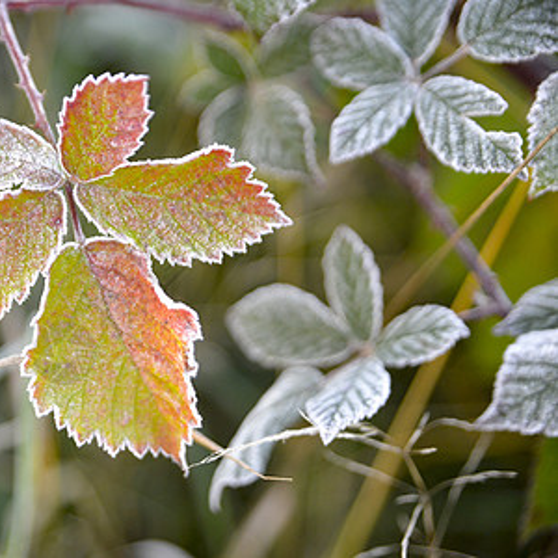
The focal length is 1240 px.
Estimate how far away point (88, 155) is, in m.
0.285
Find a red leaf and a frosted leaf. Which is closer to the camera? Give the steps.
Red leaf: pixel (114, 354), depth ≈ 28.2 cm
Frosted leaf: pixel (263, 426), depth ≈ 32.0 cm
Comparison: 28.2 < 32.0
Closer: red leaf
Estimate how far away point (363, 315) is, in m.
0.336
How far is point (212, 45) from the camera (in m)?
0.365
